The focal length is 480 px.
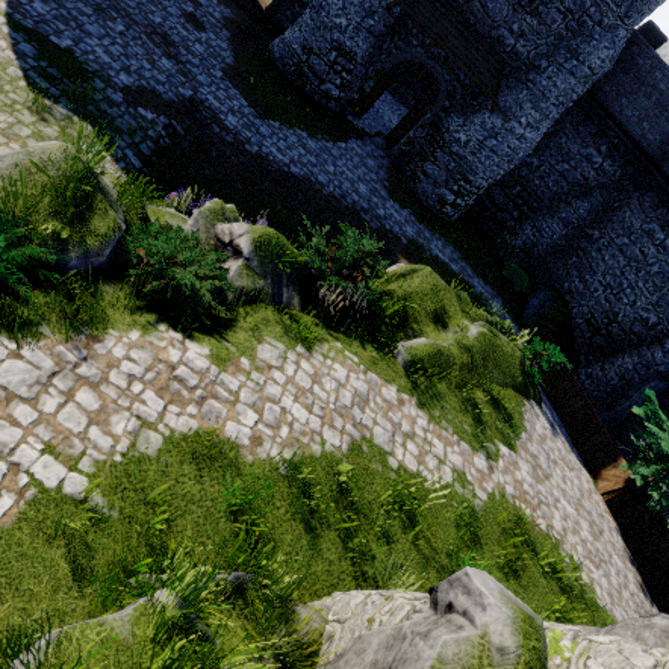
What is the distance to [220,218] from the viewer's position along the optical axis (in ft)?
32.4

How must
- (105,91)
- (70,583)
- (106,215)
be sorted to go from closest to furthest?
(70,583) < (106,215) < (105,91)

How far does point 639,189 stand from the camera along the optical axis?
75.5 ft

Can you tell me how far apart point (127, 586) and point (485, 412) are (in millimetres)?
9418

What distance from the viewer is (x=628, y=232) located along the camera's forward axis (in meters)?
23.3

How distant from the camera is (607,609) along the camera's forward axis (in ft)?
39.1

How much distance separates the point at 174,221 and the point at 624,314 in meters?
21.3

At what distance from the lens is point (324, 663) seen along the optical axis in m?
5.75

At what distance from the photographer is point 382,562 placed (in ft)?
26.1

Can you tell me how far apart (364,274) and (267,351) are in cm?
386

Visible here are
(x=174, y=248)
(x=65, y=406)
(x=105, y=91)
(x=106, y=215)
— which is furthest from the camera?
(x=105, y=91)

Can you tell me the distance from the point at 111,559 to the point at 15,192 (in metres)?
4.96

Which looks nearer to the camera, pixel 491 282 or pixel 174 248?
pixel 174 248

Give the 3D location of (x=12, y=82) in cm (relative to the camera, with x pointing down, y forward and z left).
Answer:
(-586, 1036, 747)

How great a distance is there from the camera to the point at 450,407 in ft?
37.9

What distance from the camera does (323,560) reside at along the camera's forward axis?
23.9ft

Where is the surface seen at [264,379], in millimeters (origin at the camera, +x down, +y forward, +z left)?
(709, 8169, 1200)

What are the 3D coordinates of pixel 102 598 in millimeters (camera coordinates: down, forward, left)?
(2614, 5018, 2341)

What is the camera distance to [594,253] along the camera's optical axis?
2440 centimetres

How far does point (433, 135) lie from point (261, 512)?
67.8ft

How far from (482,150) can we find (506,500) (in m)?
16.4

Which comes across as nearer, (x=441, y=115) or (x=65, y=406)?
(x=65, y=406)

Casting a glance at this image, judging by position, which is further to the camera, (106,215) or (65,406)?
(106,215)
